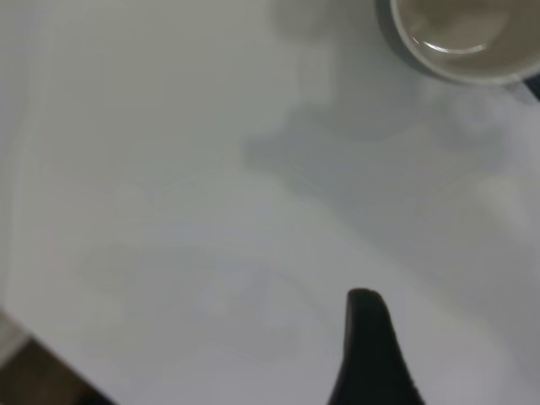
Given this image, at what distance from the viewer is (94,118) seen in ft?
1.23

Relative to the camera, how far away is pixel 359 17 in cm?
31.9

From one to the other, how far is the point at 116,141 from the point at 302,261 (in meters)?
0.16

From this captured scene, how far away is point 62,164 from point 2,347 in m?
0.23

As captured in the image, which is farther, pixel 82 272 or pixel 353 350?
pixel 82 272

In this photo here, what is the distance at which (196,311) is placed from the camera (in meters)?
0.41

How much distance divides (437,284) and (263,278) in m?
0.13

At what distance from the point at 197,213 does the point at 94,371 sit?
0.611ft

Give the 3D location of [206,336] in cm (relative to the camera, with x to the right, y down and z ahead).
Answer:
(-5.6, 10.4, 42.1)

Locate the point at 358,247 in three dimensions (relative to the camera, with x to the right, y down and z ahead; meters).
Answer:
(0.059, 0.028, 0.370)

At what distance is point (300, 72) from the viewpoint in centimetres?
33.7

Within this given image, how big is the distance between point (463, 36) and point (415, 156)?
77 mm

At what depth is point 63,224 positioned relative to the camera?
1.349 ft

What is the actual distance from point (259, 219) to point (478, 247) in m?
0.15

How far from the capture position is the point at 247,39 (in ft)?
1.10

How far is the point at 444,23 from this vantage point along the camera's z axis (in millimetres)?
308

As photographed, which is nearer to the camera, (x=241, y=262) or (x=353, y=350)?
(x=353, y=350)

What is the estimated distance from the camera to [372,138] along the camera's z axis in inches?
13.47

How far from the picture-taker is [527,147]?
32.6cm

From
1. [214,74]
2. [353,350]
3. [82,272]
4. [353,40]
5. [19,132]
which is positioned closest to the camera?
[353,350]

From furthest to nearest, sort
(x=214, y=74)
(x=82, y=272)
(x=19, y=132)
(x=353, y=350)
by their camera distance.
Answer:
(x=82, y=272)
(x=19, y=132)
(x=214, y=74)
(x=353, y=350)

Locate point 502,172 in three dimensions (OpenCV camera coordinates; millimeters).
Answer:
(145, -23, 334)

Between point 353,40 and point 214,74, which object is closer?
point 353,40
